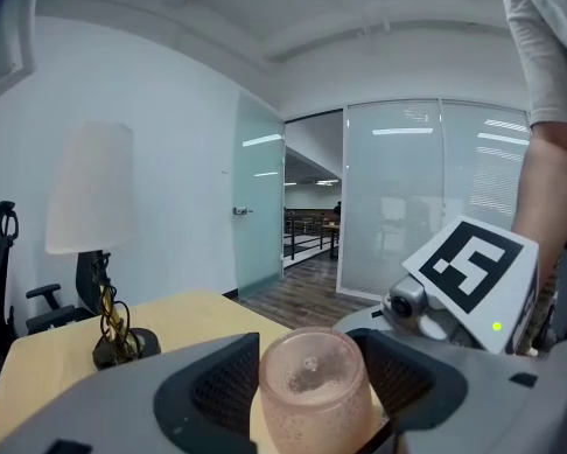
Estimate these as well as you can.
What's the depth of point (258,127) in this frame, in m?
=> 2.11 m
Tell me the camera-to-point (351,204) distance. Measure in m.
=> 1.95 m
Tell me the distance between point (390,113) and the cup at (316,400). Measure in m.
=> 2.40 m
